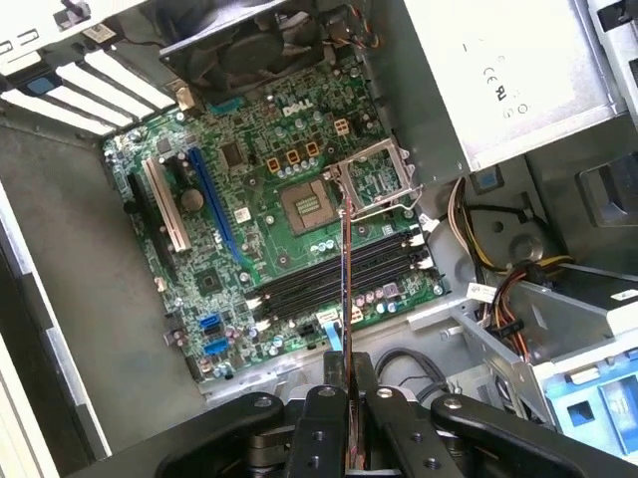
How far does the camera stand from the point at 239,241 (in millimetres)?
356

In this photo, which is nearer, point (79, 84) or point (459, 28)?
point (459, 28)

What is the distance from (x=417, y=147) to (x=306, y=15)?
11.9 centimetres

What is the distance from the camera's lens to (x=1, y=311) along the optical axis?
0.679ft

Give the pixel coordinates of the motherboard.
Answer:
[230,199]

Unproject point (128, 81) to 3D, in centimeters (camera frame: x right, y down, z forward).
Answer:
(-14.0, -11.8, 28.4)

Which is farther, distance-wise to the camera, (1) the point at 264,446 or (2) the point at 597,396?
(2) the point at 597,396

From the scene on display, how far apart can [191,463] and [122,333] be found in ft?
0.810

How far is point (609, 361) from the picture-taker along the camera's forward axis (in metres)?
0.198

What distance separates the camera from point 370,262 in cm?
34.4

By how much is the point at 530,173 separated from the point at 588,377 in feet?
0.671

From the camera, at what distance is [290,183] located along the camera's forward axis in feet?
1.149

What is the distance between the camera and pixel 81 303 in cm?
27.0

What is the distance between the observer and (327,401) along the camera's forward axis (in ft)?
0.363

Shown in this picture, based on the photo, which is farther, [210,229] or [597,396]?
[210,229]

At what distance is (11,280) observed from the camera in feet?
0.680

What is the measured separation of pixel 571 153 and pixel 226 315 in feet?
0.989

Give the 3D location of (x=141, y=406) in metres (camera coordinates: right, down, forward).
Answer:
(-0.131, 0.121, 0.288)
